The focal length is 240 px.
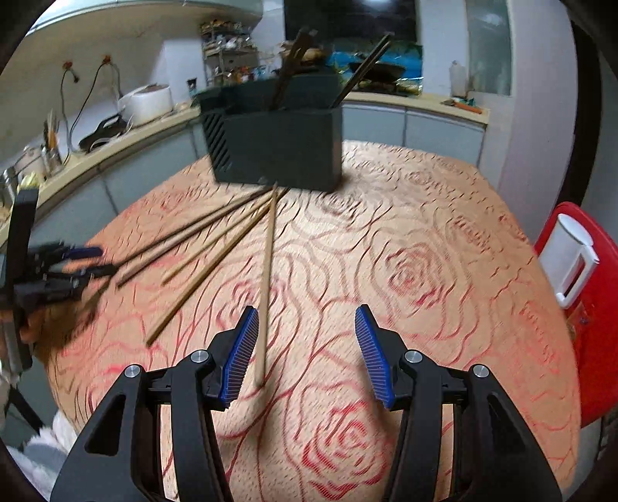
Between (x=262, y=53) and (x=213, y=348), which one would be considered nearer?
(x=213, y=348)

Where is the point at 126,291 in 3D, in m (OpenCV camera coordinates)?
(-0.189, 0.040, 0.193)

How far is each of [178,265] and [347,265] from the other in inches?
6.64

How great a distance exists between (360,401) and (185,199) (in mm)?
359

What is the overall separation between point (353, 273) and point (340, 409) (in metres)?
0.114

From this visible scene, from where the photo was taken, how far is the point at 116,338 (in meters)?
0.150

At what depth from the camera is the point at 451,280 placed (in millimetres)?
188

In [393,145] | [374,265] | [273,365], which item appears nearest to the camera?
[273,365]

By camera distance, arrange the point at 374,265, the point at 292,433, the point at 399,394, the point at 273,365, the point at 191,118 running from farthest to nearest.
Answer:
the point at 191,118 > the point at 374,265 > the point at 273,365 > the point at 292,433 > the point at 399,394

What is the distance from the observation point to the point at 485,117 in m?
0.687

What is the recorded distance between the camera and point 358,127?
3.239 feet

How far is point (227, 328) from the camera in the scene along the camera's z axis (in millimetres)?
165

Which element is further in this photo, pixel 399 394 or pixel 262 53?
pixel 262 53

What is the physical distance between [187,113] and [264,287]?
90.8cm

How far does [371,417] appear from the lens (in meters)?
0.112

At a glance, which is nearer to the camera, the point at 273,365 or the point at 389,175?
the point at 273,365

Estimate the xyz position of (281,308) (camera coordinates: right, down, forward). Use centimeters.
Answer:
(-1.9, 4.2, 17.9)

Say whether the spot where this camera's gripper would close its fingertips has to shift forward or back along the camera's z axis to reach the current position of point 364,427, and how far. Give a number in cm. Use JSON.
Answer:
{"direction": "back", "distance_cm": 2.2}

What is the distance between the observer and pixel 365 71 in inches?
8.83

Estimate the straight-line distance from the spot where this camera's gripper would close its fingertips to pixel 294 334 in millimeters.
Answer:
39

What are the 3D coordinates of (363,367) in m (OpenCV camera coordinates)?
(0.037, 0.074, 0.138)

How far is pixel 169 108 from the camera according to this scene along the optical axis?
911 mm

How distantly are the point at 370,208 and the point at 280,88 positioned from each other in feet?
0.609

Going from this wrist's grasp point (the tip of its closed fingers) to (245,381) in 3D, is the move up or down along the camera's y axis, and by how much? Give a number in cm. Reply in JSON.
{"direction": "down", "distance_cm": 4.6}

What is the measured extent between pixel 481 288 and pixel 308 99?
30.5 centimetres

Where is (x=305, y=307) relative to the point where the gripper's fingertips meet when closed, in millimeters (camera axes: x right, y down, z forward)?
(-2, 5, 49)

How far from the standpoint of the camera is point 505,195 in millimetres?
647
